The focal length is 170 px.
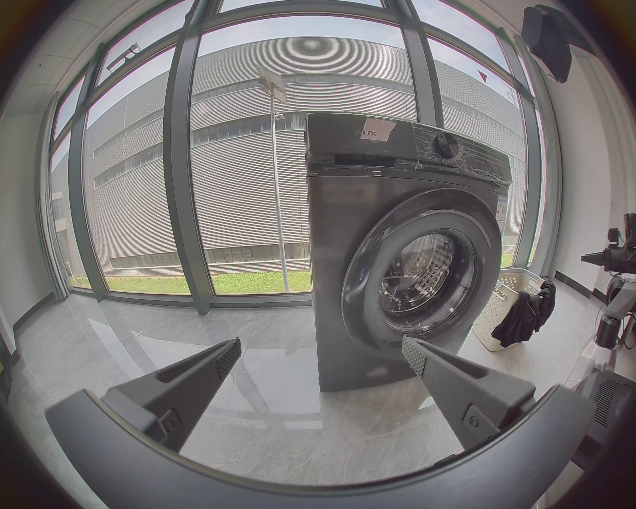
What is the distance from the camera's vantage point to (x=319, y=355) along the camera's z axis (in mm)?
449

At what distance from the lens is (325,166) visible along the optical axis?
28.9 cm

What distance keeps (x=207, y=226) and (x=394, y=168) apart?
1074mm

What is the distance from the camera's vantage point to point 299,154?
86.3 centimetres

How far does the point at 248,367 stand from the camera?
0.649m

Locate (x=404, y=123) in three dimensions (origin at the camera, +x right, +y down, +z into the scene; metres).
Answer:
(0.173, -0.260, 0.268)

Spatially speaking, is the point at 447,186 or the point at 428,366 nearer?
the point at 428,366

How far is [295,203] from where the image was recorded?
3.143 ft

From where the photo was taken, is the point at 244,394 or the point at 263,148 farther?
the point at 263,148

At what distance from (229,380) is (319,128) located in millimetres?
902

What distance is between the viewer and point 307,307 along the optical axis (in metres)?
1.084

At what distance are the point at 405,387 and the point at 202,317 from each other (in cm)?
119.6

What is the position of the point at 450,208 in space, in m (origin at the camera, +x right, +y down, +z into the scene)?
(0.279, -0.095, 0.299)

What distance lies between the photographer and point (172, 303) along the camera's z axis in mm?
1052

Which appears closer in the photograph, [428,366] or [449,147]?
[428,366]

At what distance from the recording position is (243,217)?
96.7cm

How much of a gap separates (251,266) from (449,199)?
42.64 inches
